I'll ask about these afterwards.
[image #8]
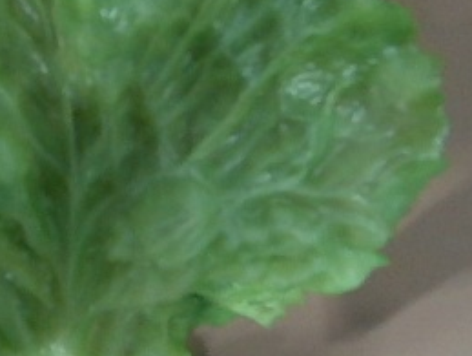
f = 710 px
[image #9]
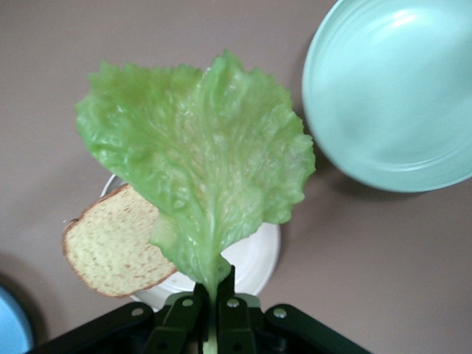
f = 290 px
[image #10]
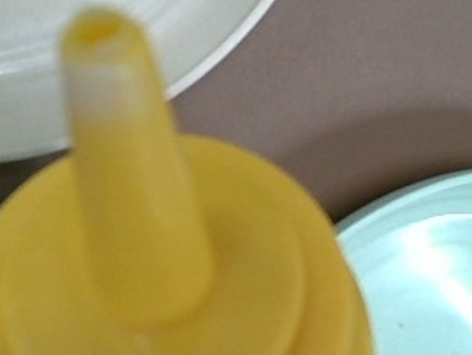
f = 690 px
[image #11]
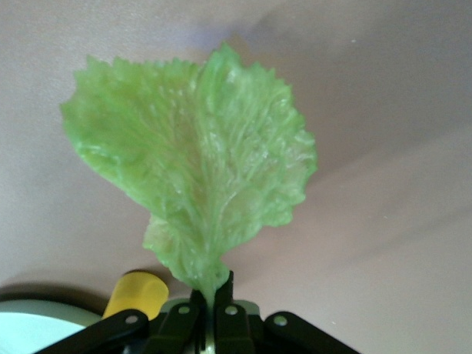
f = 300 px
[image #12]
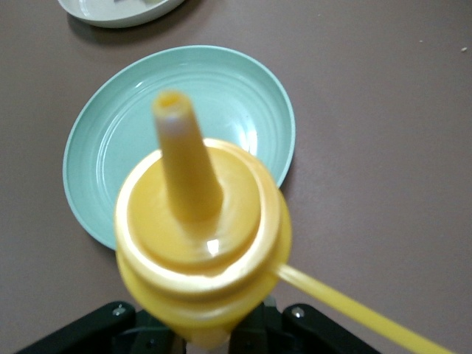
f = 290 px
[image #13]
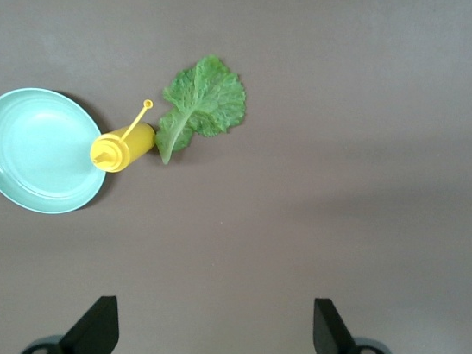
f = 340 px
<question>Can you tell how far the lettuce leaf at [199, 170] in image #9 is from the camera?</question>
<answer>~0.125m</answer>
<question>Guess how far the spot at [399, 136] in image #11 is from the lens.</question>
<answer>~0.184m</answer>
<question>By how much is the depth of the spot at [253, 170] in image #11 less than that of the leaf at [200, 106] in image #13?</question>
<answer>0.369m</answer>
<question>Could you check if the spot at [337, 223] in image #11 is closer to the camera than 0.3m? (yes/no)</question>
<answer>Yes</answer>
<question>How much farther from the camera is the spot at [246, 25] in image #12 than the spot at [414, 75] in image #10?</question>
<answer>0.077m</answer>
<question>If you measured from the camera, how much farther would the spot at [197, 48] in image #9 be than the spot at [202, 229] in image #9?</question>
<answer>~0.168m</answer>
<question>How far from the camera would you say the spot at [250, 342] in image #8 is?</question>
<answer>~0.172m</answer>
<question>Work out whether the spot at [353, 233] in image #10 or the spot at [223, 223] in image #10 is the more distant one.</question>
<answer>The spot at [353, 233] in image #10</answer>
